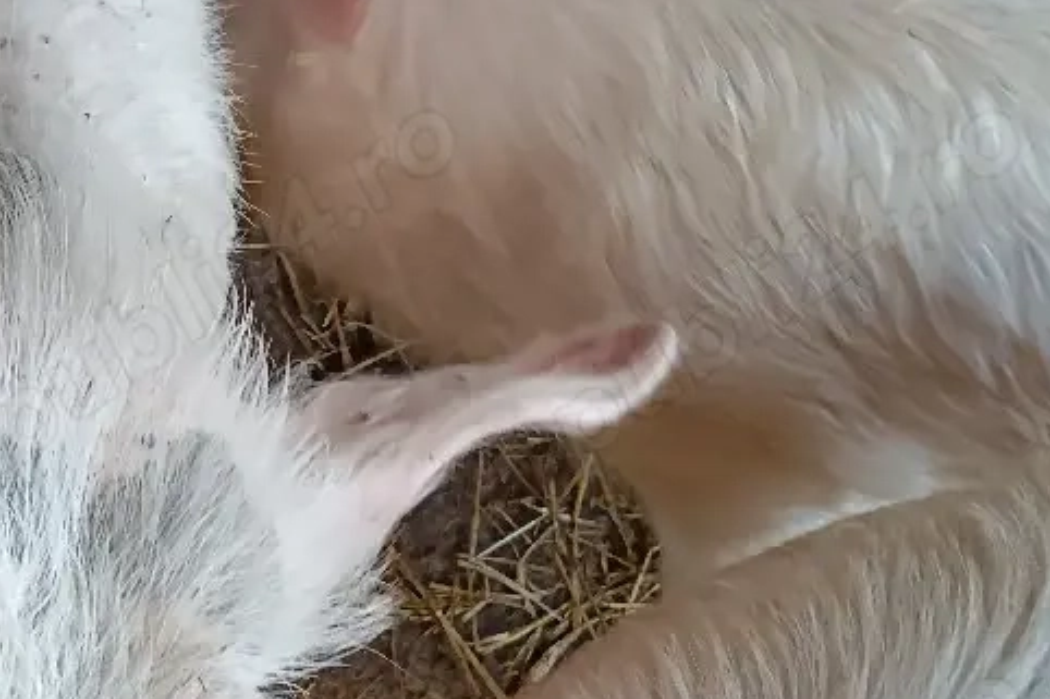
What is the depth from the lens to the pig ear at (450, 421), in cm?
64.5
